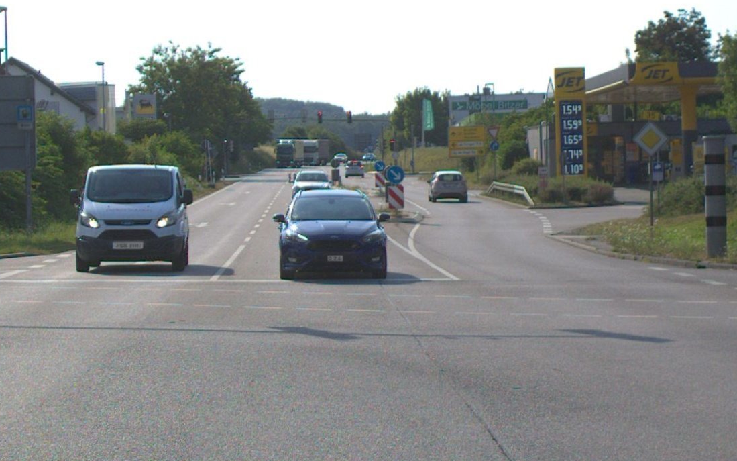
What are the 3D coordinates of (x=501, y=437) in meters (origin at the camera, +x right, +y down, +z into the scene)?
(0.85, 1.31, 14.64)

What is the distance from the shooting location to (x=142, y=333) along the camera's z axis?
80.6 feet

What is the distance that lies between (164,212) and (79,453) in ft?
91.1

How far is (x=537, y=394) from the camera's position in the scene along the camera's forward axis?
1766 centimetres

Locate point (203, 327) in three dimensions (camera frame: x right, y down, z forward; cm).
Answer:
(-185, 108, 2581)

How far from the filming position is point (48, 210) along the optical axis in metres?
70.5

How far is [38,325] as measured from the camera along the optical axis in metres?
25.7

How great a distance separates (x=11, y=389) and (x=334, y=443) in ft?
14.9

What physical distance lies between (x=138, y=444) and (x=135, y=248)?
27333 mm

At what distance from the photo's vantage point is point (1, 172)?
69603 millimetres

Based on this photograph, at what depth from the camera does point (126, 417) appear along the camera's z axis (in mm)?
15686

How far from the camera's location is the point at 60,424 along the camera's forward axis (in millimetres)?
15200

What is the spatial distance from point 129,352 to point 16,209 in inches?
1888

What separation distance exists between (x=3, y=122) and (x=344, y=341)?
3919 cm

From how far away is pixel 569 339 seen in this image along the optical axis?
23.9 metres

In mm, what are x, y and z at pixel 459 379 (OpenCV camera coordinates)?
(754, 1222, 18997)

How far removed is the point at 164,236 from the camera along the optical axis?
135ft
